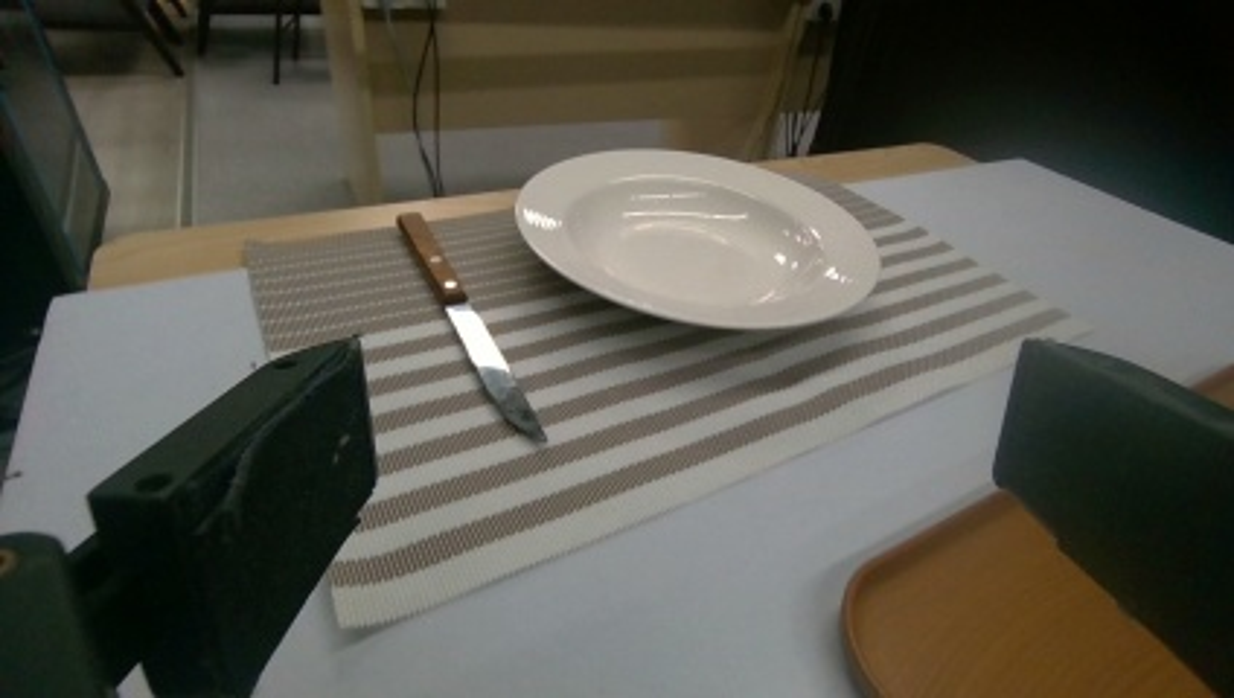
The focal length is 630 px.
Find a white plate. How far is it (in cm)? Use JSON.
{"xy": [688, 234], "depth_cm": 41.2}
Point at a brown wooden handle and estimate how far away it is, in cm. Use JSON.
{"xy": [426, 251], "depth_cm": 36.0}
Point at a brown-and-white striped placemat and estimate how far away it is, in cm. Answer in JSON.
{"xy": [679, 405], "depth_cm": 29.2}
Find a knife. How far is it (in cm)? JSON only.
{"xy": [487, 356], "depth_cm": 29.8}
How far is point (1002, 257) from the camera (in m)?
0.46
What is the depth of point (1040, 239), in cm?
49.5
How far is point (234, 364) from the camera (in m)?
0.28
